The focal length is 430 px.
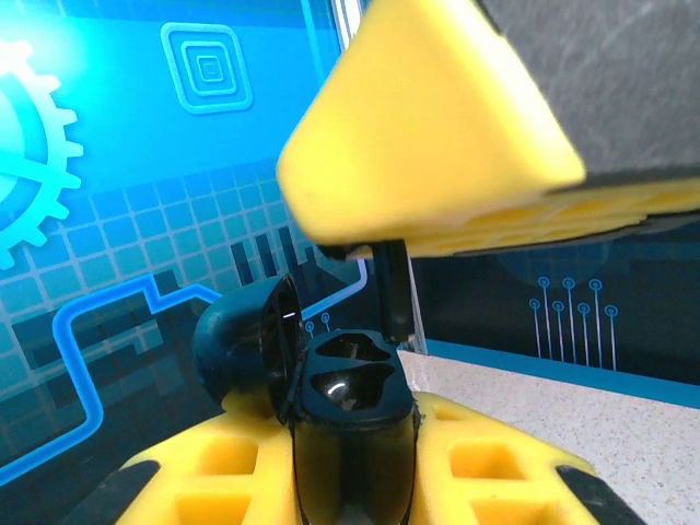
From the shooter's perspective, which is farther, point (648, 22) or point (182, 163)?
point (182, 163)

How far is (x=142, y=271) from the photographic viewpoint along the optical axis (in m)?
0.523

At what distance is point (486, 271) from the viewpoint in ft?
2.389

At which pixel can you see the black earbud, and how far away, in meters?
[391,280], 0.062 meters

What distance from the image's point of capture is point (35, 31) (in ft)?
1.457

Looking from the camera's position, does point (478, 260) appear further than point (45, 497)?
Yes

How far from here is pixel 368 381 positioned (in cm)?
7.7

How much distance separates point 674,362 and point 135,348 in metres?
0.705

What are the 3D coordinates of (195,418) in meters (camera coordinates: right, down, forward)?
(-0.208, 0.210, 0.570)

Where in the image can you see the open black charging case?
(348, 399)

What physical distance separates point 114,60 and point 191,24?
0.121m

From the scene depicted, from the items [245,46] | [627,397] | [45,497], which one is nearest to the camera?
[45,497]

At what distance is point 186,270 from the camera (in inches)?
22.10

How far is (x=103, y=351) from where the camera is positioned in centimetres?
49.2

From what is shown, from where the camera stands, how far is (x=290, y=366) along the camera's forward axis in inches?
3.03

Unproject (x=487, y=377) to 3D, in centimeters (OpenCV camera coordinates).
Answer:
(21.7, 18.3, 67.1)

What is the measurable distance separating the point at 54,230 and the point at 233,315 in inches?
19.50

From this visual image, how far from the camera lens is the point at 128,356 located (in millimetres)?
511

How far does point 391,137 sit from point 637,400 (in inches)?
25.39
